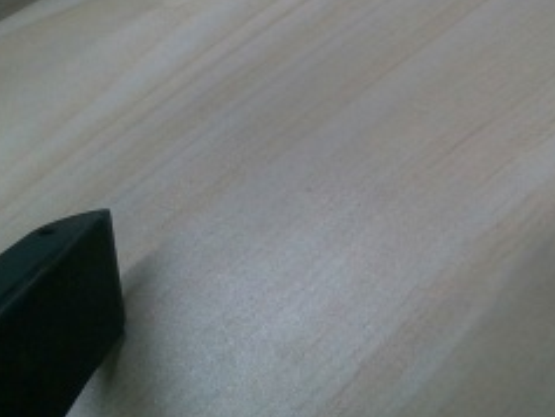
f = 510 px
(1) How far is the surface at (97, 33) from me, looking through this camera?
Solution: 15.1cm
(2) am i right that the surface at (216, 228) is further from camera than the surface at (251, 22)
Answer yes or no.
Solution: no
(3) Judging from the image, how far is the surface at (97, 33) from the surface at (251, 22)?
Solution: 4.5cm
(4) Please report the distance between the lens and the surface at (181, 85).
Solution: 14.1cm
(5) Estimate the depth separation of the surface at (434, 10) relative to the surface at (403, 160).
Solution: 2.2cm
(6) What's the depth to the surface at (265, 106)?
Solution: 13.6cm
